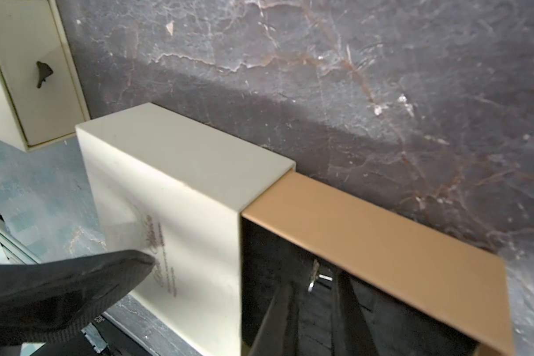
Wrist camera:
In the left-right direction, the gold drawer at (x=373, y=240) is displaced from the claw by 19 mm to the right.
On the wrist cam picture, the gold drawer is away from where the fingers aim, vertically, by 20 mm up.
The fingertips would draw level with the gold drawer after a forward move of 5 mm.
